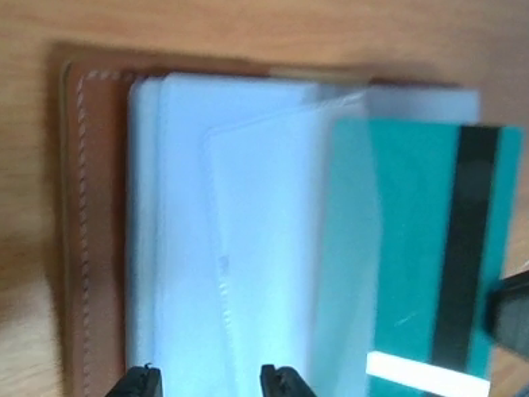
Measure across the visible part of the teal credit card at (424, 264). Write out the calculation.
Actual span ≈ 5.1 cm
Opposite edges: (322, 254), (500, 272)
Apparent span = √((500 − 322)² + (272 − 254)²) = 179 px
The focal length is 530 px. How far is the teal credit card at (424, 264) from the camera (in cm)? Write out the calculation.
Distance = focal length × actual span ÷ apparent span = 530 × 5.1 ÷ 179 = 15.1 cm
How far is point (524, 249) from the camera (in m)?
0.289
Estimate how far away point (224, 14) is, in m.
0.131
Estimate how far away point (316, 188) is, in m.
0.152
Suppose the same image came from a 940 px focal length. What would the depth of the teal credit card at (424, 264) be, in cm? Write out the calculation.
Distance = focal length × actual span ÷ apparent span = 940 × 5.1 ÷ 179 = 26.8 cm
